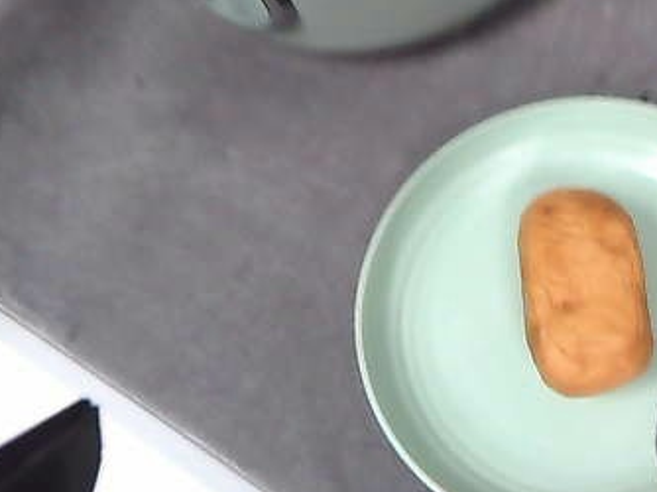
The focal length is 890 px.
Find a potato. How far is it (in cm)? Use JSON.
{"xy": [589, 327], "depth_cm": 35.9}
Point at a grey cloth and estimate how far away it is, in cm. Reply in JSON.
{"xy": [164, 184], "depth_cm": 51.1}
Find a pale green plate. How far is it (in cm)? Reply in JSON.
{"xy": [549, 469], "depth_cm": 38.3}
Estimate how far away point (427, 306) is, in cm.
42.5
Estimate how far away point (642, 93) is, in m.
0.440
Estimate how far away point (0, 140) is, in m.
0.563
